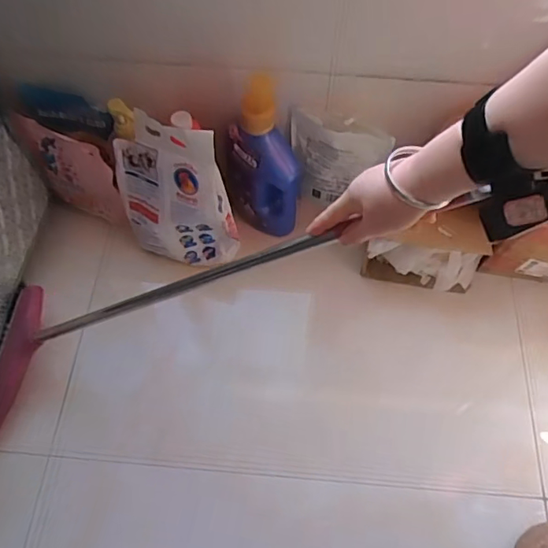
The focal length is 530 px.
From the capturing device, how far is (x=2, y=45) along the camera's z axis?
834mm

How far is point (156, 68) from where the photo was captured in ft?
2.957

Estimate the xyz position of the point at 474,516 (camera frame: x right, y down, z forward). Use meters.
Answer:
(0.315, 0.381, 0.833)

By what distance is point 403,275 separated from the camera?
3.209 ft

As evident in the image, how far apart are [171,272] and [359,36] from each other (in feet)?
1.782

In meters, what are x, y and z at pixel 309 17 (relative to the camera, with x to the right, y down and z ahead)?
(0.054, -0.396, 0.819)

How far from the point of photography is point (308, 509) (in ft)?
2.808

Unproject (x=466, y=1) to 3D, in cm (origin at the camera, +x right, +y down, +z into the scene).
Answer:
(28.0, -39.7, 77.1)

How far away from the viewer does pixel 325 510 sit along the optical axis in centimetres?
85.8

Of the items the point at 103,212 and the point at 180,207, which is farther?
the point at 103,212

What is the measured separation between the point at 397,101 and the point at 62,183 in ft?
2.060

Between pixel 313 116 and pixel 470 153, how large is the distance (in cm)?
57.8

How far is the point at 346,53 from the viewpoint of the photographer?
0.855 metres

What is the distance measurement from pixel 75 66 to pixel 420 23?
0.559 metres

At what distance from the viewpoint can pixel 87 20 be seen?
833mm

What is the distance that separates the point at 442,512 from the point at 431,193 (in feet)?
2.035

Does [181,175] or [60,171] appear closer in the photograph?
[181,175]

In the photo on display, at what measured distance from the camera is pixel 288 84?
0.900 metres

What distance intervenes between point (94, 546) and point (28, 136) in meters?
0.699

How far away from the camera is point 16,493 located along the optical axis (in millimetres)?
873
